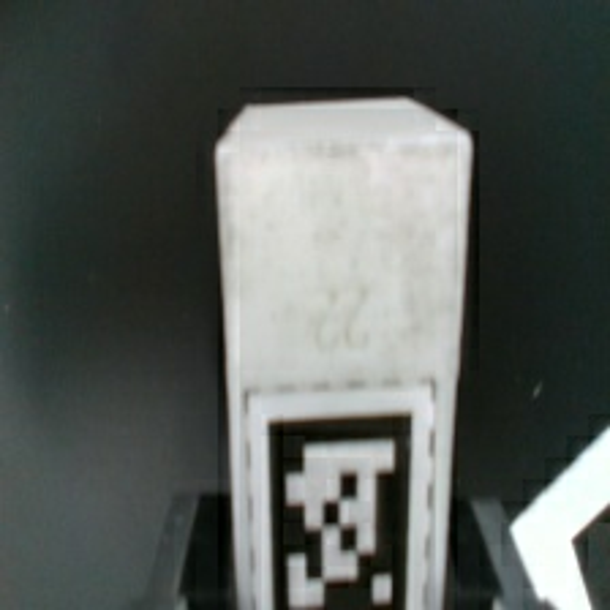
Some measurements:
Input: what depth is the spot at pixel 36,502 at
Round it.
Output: around 9 cm
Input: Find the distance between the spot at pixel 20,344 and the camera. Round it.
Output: around 9 cm
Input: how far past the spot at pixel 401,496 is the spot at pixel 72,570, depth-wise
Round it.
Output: around 3 cm
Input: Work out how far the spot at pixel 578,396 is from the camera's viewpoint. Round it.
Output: around 9 cm
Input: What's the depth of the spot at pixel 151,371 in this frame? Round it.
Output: around 9 cm
